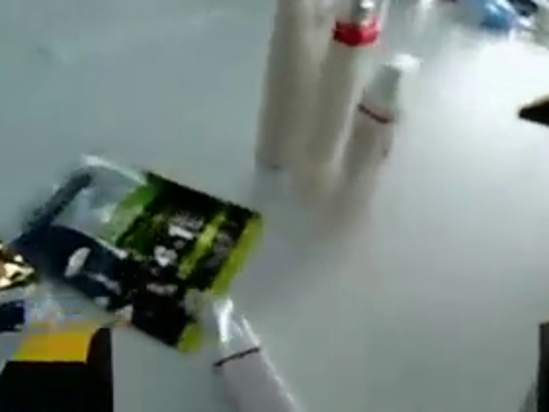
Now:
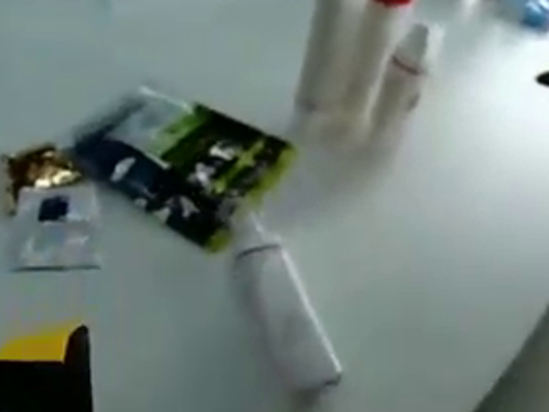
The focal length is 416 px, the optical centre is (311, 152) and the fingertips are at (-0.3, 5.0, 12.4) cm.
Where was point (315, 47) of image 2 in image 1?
[274, 98]
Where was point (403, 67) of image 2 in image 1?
[373, 116]
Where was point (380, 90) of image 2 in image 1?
[348, 141]
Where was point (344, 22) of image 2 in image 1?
[304, 67]
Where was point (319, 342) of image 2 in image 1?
out of view
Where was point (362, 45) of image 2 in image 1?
[325, 92]
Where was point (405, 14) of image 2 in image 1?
[371, 54]
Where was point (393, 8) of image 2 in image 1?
[357, 48]
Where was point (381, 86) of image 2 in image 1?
[350, 137]
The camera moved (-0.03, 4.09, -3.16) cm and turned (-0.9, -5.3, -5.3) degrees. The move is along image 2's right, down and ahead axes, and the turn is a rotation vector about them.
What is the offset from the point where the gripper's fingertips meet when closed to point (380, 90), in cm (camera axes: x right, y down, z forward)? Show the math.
Same point in image 1: (348, 141)
Lens distortion: small
Corrected for the turn = (348, 141) rotated by (0.9, 5.3, 5.3) degrees = (388, 140)
Disparity in y = 140 − 90 = 50 px
Pixels from centre = 140 − 152 = -12 px
Depth = (focal length × move down − pixels from centre × move ahead) ÷ disparity = (416 × 4.09 − (-12) × (-3.16)) ÷ 50 = (1701.44 − 37.92) ÷ 50 = 1663.52 ÷ 50 = 33.3 cm
Right of the camera = (x − centre x) × depth ÷ focal length = (380 − 311) × 33.3 ÷ 416 = 5.5 cm
Down from the camera = (y − centre y) × depth ÷ focal length = (90 − 152) × 33.3 ÷ 416 = -5.0 cm
From the fingertips = (right, down, depth) − fingertips = (5.5, -5.0, 33.3) − (-0.3, 5.0, 12.4) = (5.8, -10.0, 20.9) cm
Would closing now pinch that exact spot? no
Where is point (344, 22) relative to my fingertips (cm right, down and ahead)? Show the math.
Same point in image 1: (304, 67)
Lens distortion: too large to triangulate
Depth ≈ 28.2 cm
Right of the camera ≈ 2.3 cm
Down from the camera ≈ -9.2 cm
From the fingertips = (right, down, depth) − fingertips = (2.3, -9.2, 28.2) − (-0.3, 5.0, 12.4) = (2.6, -14.2, 15.8) cm
Would closing now pinch that exact spot? no
